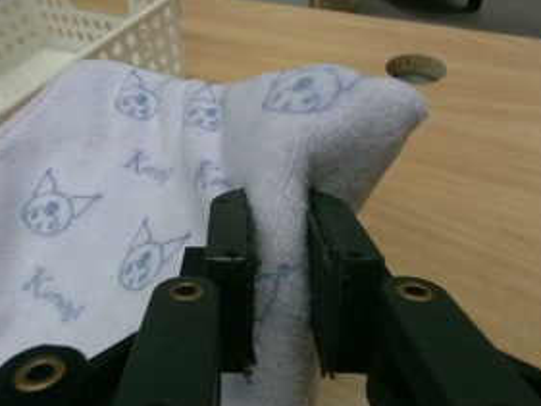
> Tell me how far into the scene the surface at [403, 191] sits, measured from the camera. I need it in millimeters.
272
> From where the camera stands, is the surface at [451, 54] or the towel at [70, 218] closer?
towel at [70, 218]
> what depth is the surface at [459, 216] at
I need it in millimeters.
256
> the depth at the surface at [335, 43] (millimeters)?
405
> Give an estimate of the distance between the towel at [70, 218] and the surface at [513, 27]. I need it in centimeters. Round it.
178
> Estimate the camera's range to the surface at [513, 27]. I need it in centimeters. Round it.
153
